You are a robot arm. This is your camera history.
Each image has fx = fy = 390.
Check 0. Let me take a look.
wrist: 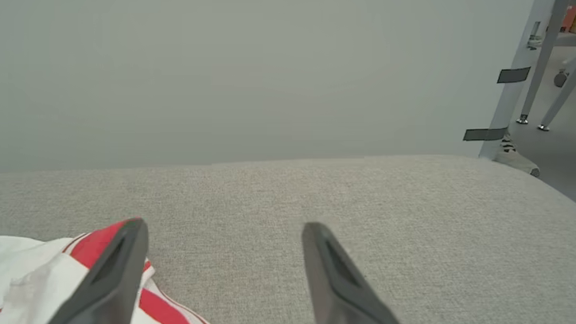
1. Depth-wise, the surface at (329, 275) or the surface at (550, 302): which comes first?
the surface at (329, 275)
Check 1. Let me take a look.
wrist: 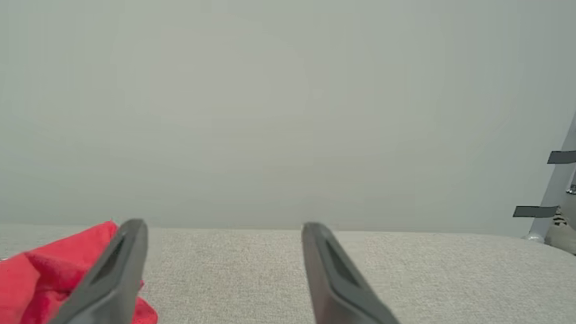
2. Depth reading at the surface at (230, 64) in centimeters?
about 56.4 cm
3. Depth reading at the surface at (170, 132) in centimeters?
about 59.4 cm
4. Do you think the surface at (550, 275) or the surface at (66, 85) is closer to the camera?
the surface at (550, 275)
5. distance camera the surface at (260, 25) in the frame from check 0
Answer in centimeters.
about 54.1 cm
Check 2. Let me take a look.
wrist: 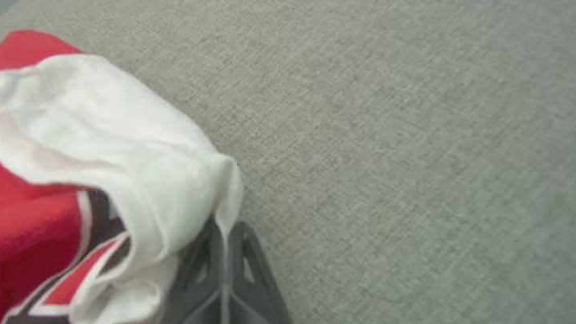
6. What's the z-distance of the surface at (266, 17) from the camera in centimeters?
about 21.6 cm
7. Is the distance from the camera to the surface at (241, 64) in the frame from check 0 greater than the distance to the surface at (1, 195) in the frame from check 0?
yes
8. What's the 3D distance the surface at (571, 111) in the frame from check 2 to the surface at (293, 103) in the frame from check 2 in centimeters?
about 9.3 cm
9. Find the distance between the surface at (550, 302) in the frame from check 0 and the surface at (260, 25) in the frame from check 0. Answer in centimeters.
about 43.5 cm
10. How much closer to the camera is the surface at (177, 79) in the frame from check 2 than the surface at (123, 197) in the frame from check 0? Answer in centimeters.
10.7 cm
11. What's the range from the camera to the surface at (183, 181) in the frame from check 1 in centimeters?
about 62.8 cm
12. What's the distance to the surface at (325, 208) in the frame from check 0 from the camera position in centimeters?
about 32.2 cm
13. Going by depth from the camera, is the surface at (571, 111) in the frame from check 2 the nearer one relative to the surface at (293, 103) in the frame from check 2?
yes
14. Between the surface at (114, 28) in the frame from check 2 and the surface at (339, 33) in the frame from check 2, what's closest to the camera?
the surface at (339, 33) in the frame from check 2
